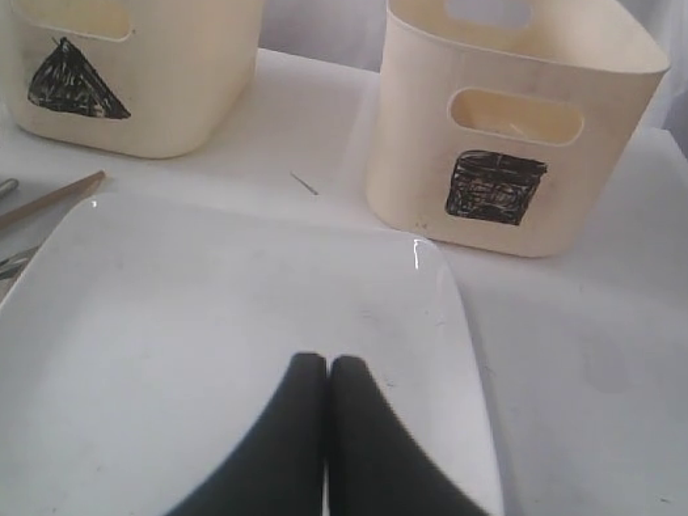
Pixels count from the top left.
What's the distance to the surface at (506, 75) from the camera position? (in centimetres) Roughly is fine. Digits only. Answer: 28
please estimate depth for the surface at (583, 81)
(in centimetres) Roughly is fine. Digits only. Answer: 28
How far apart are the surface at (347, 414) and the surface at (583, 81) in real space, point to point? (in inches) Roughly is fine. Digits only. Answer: 9
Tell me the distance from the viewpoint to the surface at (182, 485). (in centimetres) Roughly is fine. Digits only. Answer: 23
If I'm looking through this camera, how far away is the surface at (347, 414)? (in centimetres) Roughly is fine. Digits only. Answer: 9
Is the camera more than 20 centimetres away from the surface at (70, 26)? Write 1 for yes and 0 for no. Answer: 1
